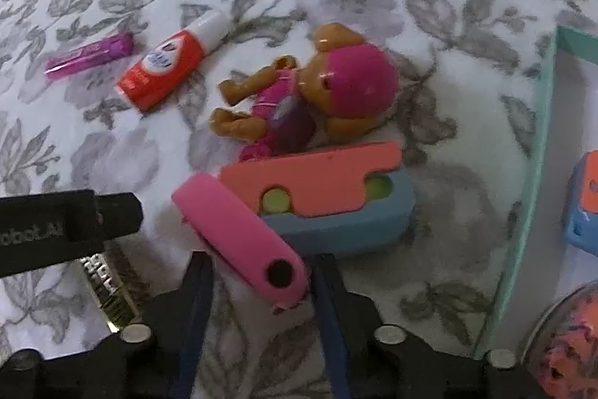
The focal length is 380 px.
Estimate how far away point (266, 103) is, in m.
0.161
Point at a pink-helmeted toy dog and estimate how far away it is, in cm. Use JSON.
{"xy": [348, 81], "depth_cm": 14.2}
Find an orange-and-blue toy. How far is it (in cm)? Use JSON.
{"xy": [348, 200], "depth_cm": 12.7}
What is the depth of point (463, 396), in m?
0.057
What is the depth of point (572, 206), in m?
0.106
